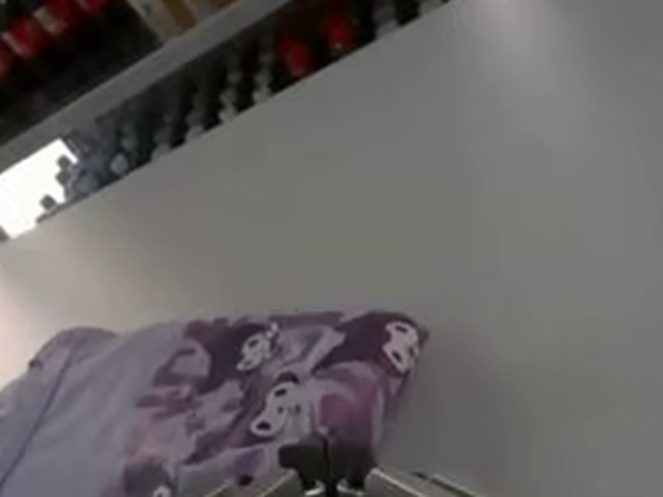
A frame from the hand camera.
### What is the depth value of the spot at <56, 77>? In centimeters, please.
Around 114.5 cm

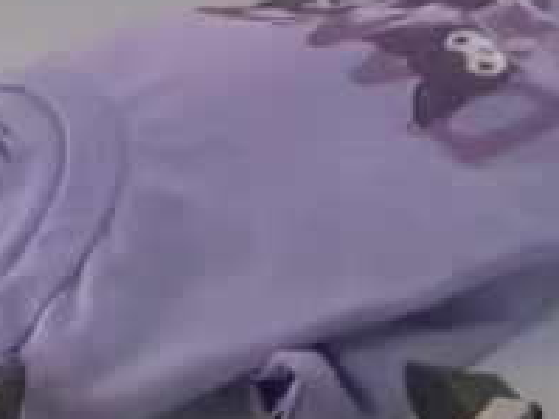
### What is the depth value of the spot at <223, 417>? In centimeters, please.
Around 25.5 cm

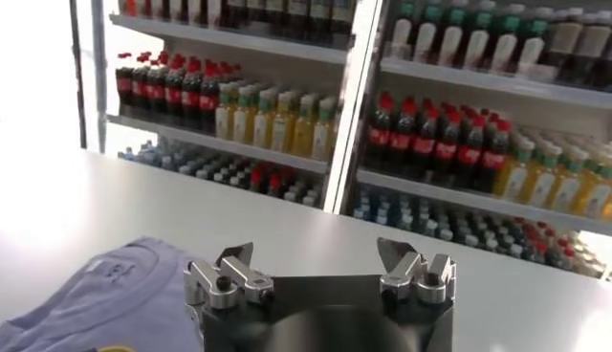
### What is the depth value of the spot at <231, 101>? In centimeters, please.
Around 112.3 cm

